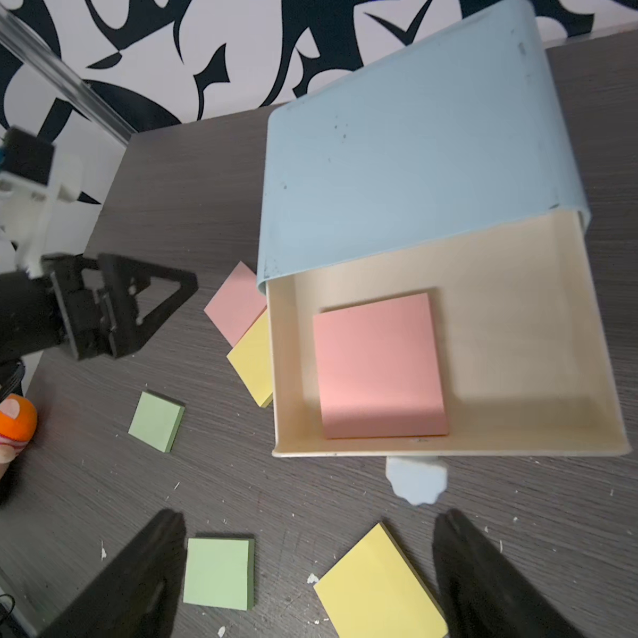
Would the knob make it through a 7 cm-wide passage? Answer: Yes
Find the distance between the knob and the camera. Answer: About 17.8 cm
